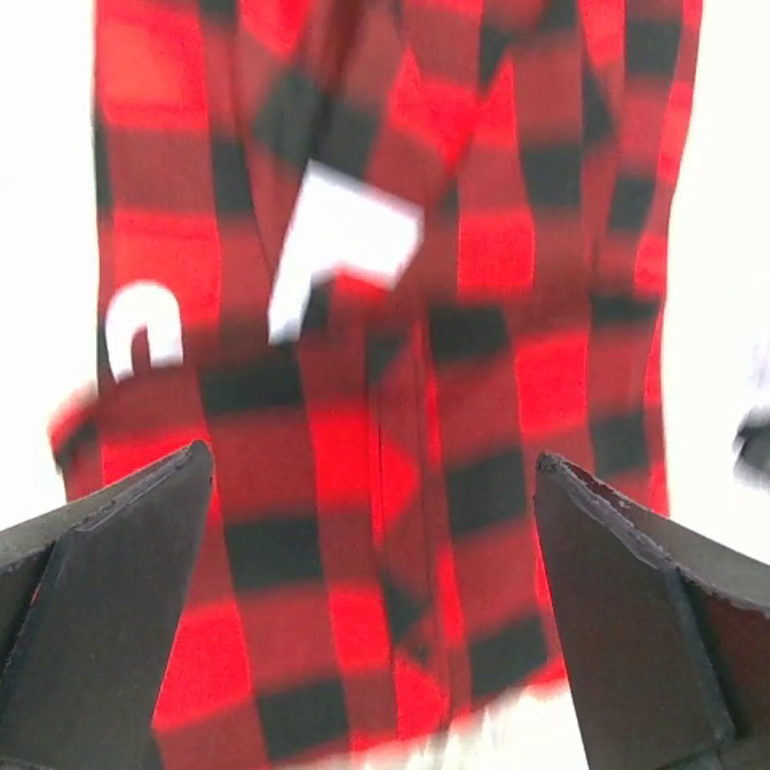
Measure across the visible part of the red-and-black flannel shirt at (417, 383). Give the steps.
Real size: about 26.2 cm
Edge pixels: (98, 361), (660, 401)
Apparent size = sqrt((660 - 98)^2 + (401 - 361)^2) = 563 px
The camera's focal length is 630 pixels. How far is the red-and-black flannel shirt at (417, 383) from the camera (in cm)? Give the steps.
Distance from the camera = focal length * real size / apparent size = 630 * 26.2 / 563 = 29.3 cm
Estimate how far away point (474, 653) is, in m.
0.290
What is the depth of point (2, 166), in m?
0.232
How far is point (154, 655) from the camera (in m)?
0.116
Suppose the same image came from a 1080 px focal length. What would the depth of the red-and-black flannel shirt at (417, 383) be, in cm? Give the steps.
Distance from the camera = focal length * real size / apparent size = 1080 * 26.2 / 563 = 50.3 cm
